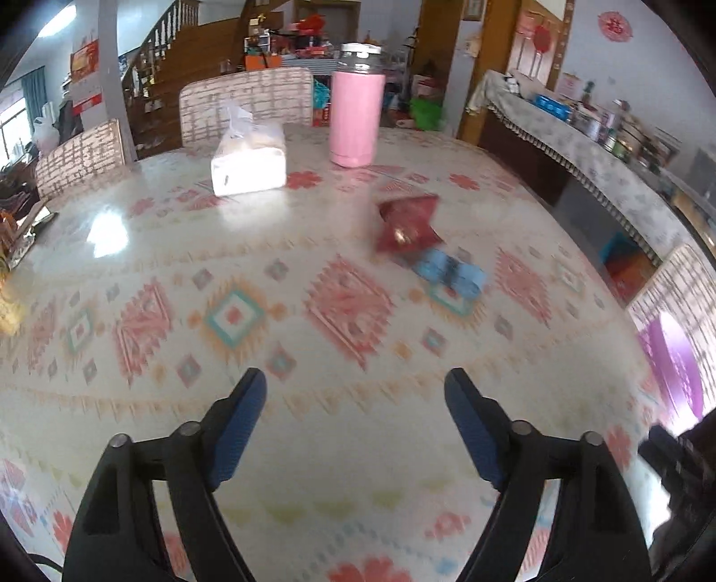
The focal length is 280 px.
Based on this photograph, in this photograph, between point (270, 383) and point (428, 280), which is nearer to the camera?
point (270, 383)

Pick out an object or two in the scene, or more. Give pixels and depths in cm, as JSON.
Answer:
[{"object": "pink flask", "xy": [357, 105], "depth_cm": 29.1}]

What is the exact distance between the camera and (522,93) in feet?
3.361

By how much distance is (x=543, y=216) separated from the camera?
1.172 ft

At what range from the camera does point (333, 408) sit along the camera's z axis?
0.167m

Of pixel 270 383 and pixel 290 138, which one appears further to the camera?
pixel 290 138

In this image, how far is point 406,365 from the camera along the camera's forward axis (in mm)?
190

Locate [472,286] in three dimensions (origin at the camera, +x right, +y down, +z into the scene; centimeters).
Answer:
(10.0, -1.0, 22.4)

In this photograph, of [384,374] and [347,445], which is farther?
[384,374]

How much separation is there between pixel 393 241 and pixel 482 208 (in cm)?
19.0

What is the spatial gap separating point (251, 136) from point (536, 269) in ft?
1.236

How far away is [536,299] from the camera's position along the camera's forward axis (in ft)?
0.793

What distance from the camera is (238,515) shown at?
115 mm

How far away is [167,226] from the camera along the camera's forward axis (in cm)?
26.6

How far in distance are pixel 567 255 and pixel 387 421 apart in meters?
0.339

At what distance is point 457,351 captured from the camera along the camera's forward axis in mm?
200

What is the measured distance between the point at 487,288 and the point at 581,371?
13.1 centimetres

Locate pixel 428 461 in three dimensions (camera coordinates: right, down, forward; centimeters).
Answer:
(4.6, 10.3, 14.8)
